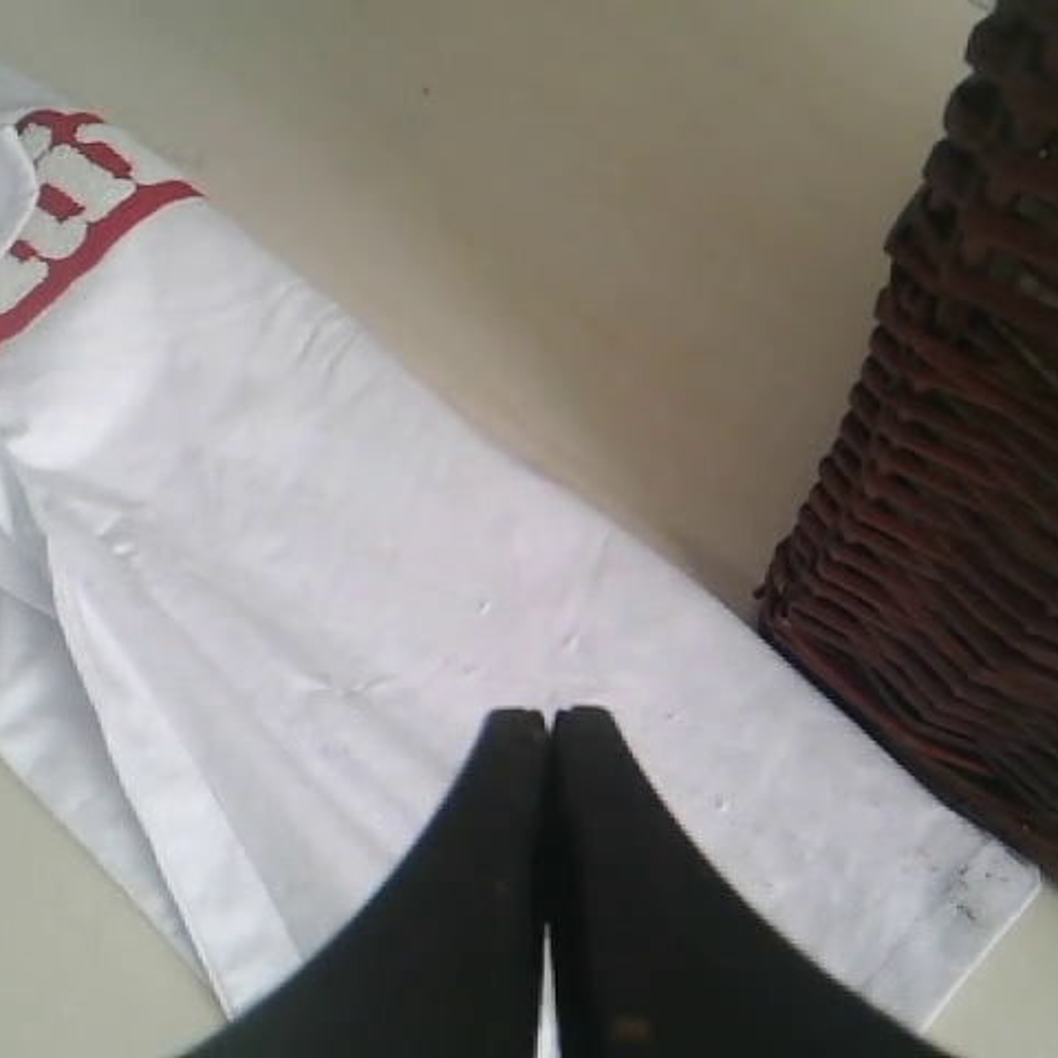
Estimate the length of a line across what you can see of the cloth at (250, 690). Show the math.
True size: about 19.5 cm
Edges: (109, 869), (463, 424)
Size in pixels = sqrt((463 - 109)^2 + (869 - 424)^2) = 569 px
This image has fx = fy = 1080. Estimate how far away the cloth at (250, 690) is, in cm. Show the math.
Depth = focal length * true size / size in pixels = 1080 * 19.5 / 569 = 37.0 cm
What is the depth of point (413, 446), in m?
0.42
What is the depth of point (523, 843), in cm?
8.8
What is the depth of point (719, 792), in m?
0.36
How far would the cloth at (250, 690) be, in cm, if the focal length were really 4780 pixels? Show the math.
Depth = focal length * true size / size in pixels = 4780 * 19.5 / 569 = 163.8 cm
